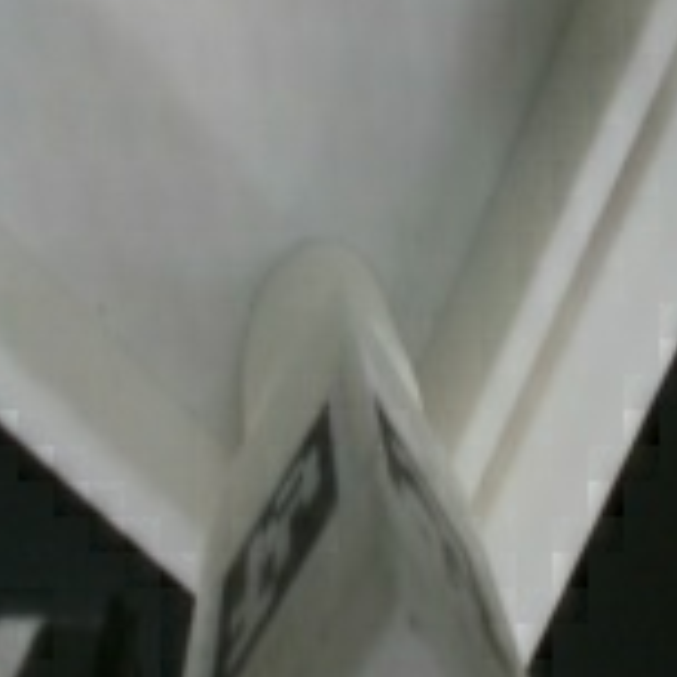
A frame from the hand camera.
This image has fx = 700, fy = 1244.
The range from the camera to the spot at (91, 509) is 6.0 inches.
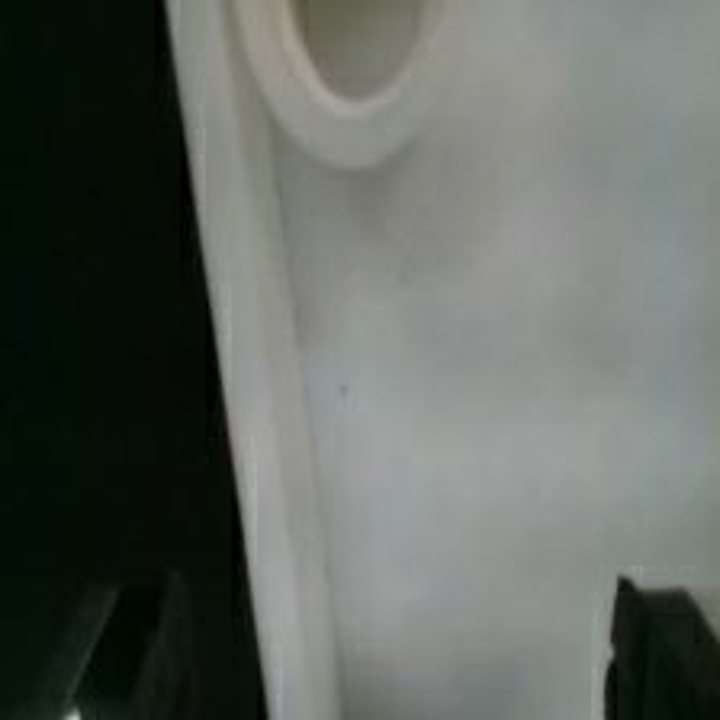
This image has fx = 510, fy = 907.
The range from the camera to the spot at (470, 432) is 4.0 inches.
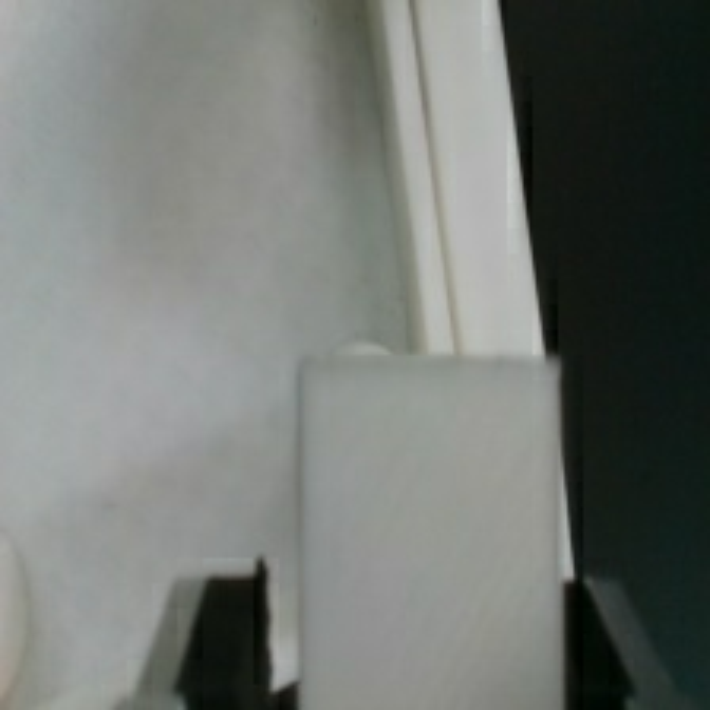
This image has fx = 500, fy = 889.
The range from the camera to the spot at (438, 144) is 5.0 inches.
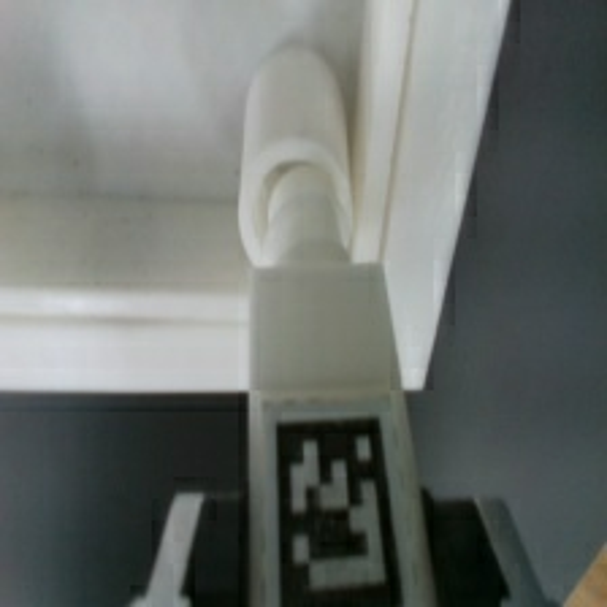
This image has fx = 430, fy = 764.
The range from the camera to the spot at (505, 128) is 5.8 inches.
